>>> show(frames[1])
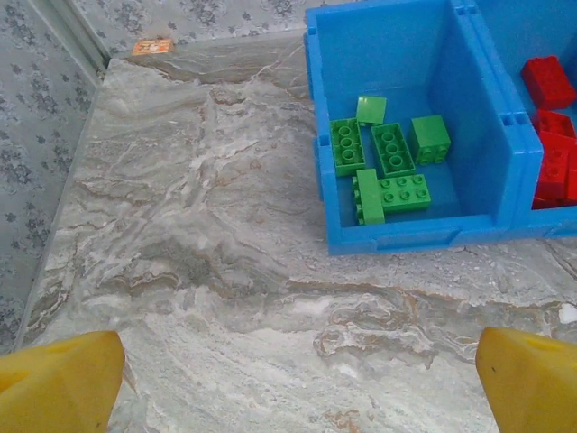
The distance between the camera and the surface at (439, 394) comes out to 291 millimetres.
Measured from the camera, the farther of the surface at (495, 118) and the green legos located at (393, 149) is the green legos located at (393, 149).
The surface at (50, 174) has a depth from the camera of 479 millimetres.
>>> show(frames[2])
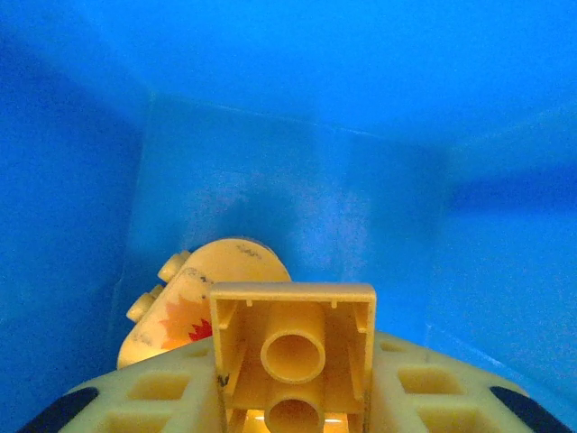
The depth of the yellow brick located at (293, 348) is 77 millimetres.
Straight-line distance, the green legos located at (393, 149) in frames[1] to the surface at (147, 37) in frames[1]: 432 millimetres.
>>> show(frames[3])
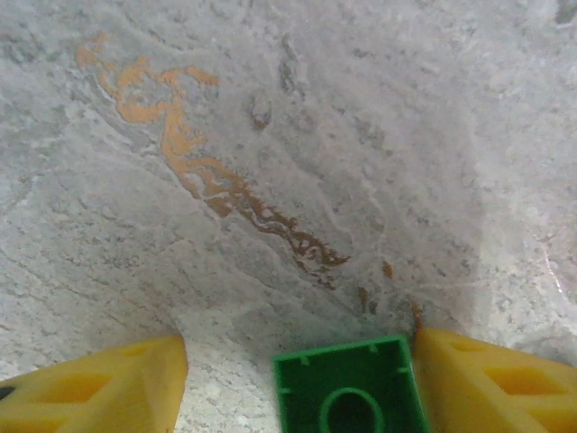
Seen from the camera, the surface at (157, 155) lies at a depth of 75 millimetres.
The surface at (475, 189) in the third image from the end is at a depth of 322 millimetres.
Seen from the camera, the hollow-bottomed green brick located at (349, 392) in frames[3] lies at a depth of 83 millimetres.
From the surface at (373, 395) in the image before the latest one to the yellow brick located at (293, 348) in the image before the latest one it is 19 millimetres.
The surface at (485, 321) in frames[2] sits 115 millimetres from the camera.
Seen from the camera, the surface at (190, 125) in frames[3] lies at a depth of 73 millimetres.
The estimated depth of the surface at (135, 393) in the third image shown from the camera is 66 millimetres.
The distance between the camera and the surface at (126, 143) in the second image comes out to 122 millimetres.
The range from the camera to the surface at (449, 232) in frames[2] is 143 millimetres.
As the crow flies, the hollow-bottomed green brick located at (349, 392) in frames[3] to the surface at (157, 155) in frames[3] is 70 millimetres.
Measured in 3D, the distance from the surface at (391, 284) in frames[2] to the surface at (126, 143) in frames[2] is 116 millimetres.
